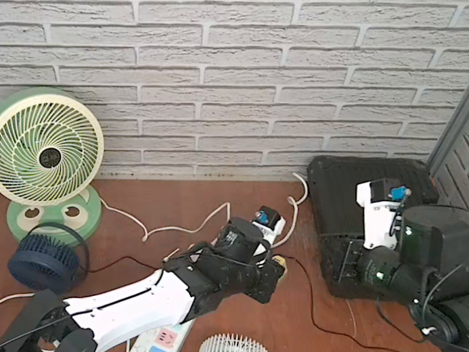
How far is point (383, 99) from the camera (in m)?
1.093
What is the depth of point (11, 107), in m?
0.872
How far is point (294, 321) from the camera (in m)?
0.982
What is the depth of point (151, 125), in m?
1.146
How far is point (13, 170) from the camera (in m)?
0.922
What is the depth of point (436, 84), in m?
1.061
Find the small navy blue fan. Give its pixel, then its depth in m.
(38, 263), 0.920 m
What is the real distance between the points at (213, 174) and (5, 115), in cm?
56.9
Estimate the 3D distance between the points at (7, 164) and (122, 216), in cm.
30.1
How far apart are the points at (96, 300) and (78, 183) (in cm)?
49.5
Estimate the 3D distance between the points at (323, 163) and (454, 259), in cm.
66.6
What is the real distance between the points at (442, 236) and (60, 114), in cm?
66.7
